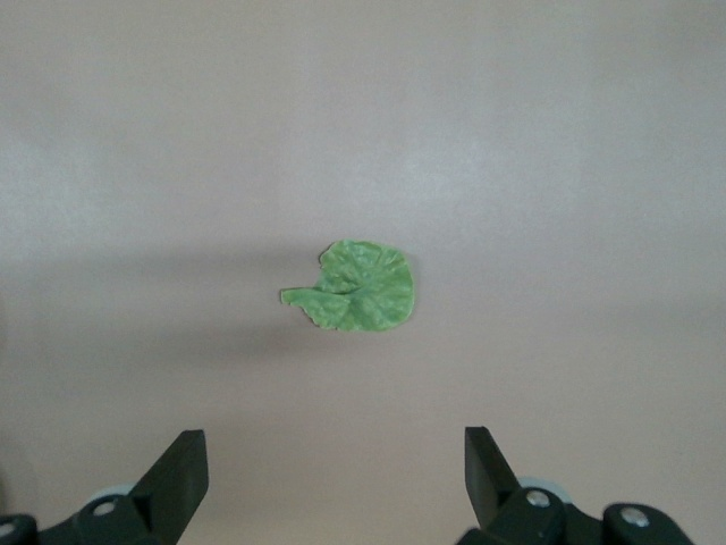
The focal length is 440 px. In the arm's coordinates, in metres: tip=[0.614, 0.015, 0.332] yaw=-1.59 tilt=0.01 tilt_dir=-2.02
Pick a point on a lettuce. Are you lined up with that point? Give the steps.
Lettuce: at (357, 286)
Going straight down, the gripper lands at: (350, 293)
Gap right in the picture ≈ 0.009 m
Gap up in the picture ≈ 0.007 m
Picture right, in the arm's axes = (cos(yaw), sin(yaw)) = (cos(-1.59), sin(-1.59)) = (-0.019, -1.000)
Picture up, in the arm's axes = (-sin(yaw), cos(yaw)) = (1.000, -0.019)
Move = gap right × picture right + gap up × picture up = 0.009 × (-0.019, -1.000) + 0.007 × (1.000, -0.019) = (0.007, -0.009) m
Target = tip + move = (0.614, 0.015) + (0.007, -0.009) = (0.621, 0.006) m
Distance to move = √(0.007² + (-0.009)²) = 0.011 m
Lined up (within 0.02 m)? 0.011 < 0.02, so yes
